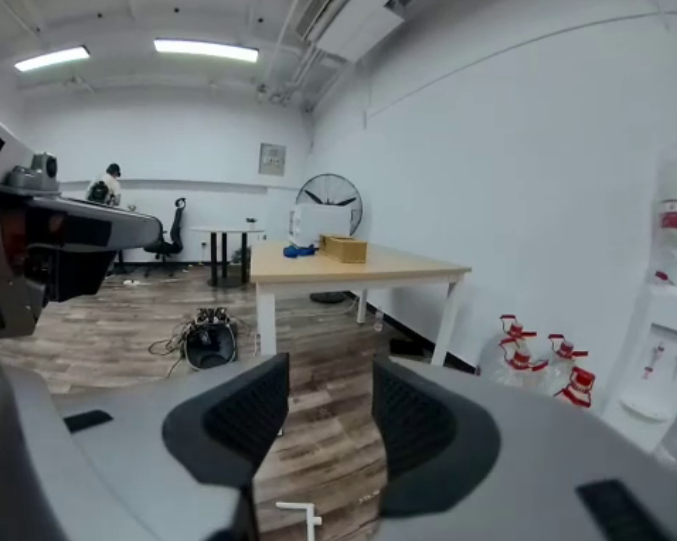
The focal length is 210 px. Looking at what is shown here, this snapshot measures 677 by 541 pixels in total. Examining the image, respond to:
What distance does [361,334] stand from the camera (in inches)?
67.80

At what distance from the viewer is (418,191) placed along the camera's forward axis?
1501 millimetres

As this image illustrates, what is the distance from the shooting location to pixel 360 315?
74.22 inches

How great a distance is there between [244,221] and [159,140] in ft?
6.13

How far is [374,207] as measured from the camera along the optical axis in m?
1.99

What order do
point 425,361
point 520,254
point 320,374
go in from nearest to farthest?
point 520,254 < point 320,374 < point 425,361

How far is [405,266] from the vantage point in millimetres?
854

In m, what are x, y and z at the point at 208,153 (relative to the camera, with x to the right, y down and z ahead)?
(-1.995, -1.761, 2.680)

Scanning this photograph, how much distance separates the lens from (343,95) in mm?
2330

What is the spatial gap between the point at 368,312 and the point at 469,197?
4.661 ft

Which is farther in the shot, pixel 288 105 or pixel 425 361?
pixel 288 105

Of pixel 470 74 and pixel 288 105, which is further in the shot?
pixel 288 105

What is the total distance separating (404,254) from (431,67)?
152.7 centimetres

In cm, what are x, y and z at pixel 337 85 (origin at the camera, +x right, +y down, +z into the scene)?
(-0.4, -265.2, 243.5)

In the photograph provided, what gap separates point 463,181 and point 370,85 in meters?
1.69

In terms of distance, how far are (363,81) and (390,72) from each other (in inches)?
20.38

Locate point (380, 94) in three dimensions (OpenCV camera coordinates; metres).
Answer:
(0.434, -1.782, 1.738)

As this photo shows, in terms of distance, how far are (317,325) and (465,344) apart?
1151mm

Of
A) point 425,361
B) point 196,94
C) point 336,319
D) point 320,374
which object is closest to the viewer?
point 320,374

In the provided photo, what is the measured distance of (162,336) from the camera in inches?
50.63

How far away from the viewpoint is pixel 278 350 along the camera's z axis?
1.41 meters

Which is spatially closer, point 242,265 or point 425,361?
point 425,361

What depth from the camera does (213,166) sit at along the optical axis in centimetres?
276.6
